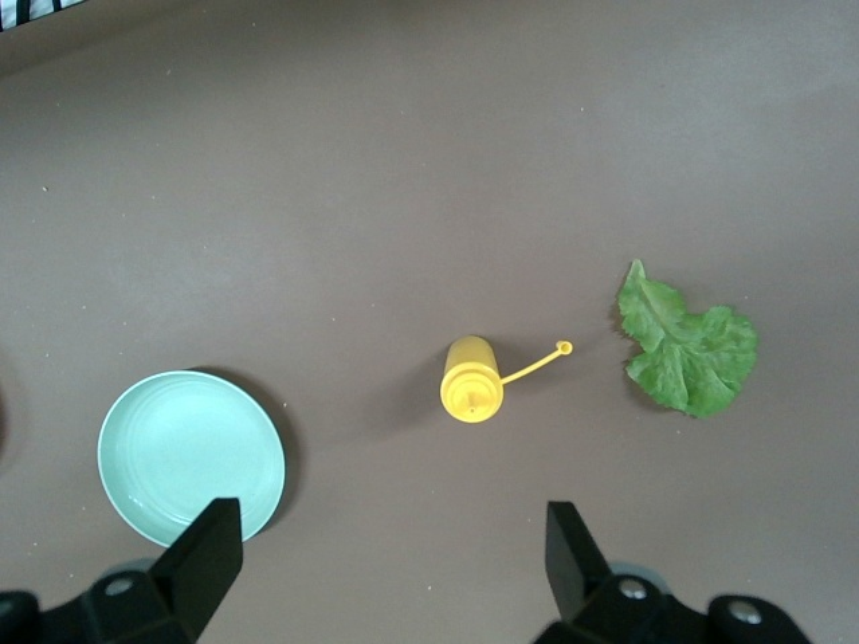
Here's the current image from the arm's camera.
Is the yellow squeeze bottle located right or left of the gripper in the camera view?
right
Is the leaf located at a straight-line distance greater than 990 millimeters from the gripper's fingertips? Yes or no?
no
